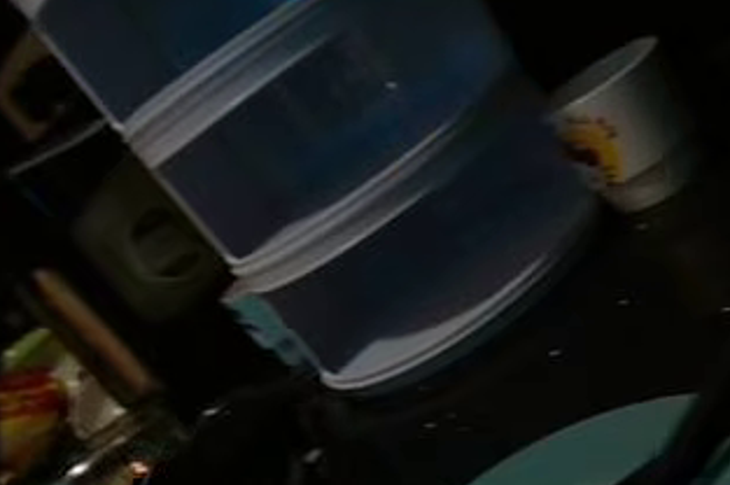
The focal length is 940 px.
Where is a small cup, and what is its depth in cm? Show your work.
Location: (623, 127)
Edge pixels: (575, 157), (679, 105)
Apparent size = √((679 - 575)² + (157 - 105)²) = 116 px
Physical size ≈ 6.9 cm
Distance = focal length × physical size / apparent size = 940 × 6.9 / 116 = 55.9 cm
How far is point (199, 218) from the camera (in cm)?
58.8
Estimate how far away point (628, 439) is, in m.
0.341
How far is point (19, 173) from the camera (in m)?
0.769
